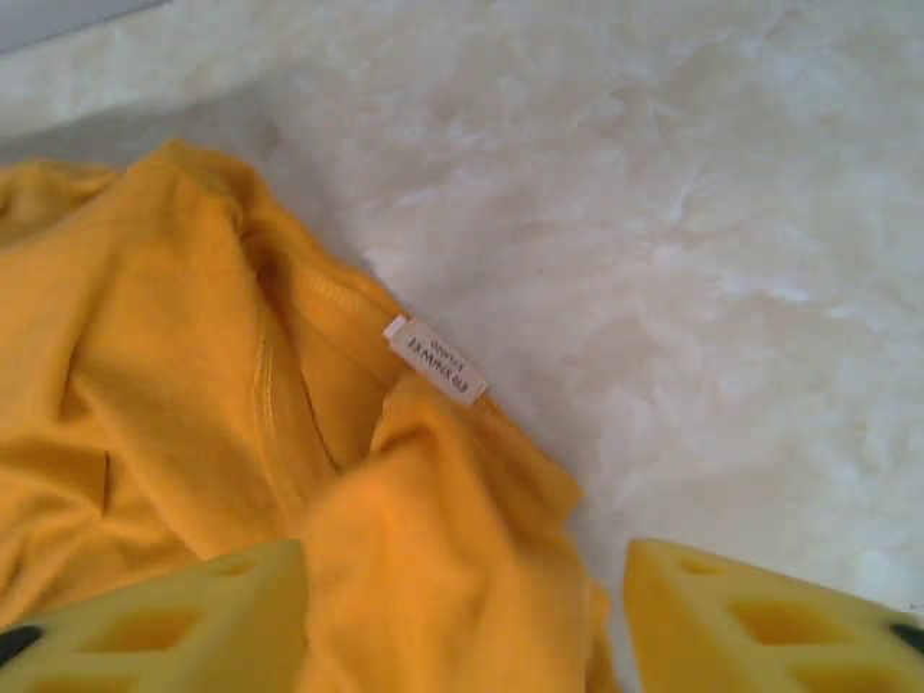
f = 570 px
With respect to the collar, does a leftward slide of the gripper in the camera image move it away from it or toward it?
toward it
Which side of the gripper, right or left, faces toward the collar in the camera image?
left
